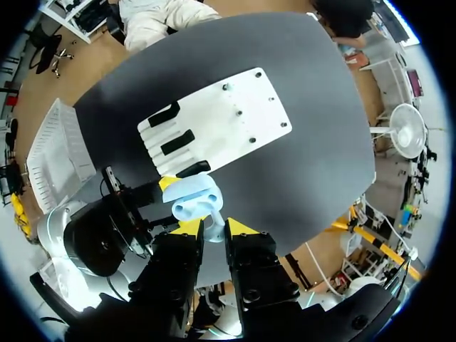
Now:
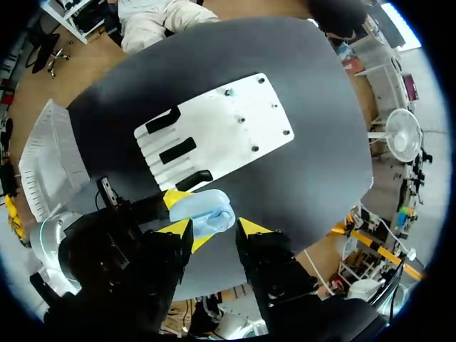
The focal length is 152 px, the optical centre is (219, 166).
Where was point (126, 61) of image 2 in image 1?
[129, 59]
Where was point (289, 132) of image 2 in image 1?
[287, 124]
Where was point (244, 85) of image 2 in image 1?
[241, 80]
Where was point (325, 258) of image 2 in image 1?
[328, 254]
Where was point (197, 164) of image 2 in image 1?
[196, 155]
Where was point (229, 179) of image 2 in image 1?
[227, 170]
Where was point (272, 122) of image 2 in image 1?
[269, 114]
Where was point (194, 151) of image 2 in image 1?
[194, 143]
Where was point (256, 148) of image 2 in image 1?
[254, 140]
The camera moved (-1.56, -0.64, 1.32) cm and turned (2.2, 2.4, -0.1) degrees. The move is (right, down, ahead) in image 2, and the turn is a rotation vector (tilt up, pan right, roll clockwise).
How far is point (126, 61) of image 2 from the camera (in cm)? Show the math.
In image 1: (129, 59)
Lens distortion: too large to triangulate
Depth ~ 23.8 cm
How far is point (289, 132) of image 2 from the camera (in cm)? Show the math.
In image 1: (287, 124)
Lens distortion: too large to triangulate
Depth ~ 28.8 cm
